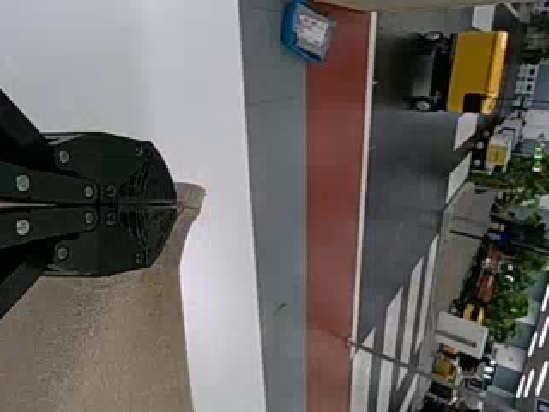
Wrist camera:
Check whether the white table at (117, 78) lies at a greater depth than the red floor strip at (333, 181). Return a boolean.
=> false
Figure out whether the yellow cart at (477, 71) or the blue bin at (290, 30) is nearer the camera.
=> blue bin
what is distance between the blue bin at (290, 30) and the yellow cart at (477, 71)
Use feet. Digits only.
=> 7.6
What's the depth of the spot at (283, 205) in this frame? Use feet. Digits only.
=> 7.2
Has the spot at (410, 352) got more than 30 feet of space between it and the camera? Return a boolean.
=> false
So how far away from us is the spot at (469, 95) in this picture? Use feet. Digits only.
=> 10.9
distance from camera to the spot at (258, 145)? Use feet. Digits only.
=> 6.2
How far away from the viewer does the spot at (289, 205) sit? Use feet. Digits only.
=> 7.3
